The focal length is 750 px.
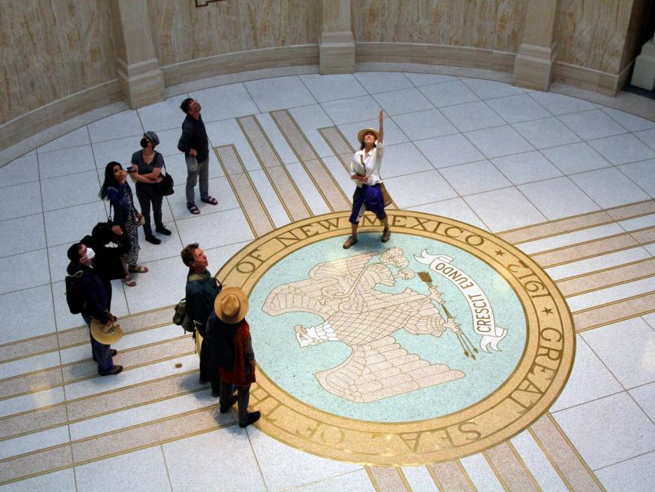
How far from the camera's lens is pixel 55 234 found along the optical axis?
8.00 m

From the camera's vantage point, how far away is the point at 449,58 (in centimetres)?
1108

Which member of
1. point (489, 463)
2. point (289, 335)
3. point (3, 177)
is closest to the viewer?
point (489, 463)

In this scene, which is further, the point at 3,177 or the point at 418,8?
the point at 418,8

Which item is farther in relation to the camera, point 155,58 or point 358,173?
point 155,58

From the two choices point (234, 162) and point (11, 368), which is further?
point (234, 162)

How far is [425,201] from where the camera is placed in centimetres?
841

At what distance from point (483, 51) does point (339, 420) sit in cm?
684

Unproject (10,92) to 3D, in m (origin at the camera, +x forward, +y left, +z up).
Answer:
(9.17, 3.91, 1.89)

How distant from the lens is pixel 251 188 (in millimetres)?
8715

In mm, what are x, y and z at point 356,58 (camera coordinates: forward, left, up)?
(11304, -440, 2825)

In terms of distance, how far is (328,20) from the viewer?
35.1 ft

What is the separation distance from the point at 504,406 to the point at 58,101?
273 inches

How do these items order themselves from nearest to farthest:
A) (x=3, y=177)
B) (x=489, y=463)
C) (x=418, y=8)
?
1. (x=489, y=463)
2. (x=3, y=177)
3. (x=418, y=8)

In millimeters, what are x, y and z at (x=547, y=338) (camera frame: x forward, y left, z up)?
(6649, -1944, -819)

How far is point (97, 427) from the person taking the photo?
5.92m

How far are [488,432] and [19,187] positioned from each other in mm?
6098

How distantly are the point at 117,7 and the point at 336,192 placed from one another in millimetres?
3810

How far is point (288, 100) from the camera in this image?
34.4 feet

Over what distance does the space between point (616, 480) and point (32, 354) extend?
4888 mm

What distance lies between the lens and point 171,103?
1039 centimetres

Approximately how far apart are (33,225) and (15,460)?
126 inches

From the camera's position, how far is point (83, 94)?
9956 millimetres
